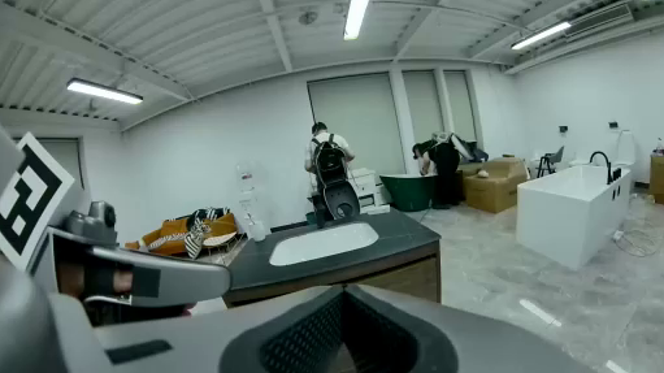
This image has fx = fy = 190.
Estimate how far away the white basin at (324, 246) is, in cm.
80.3
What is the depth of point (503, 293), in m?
1.072
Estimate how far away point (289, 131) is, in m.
3.241
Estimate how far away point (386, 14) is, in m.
2.098
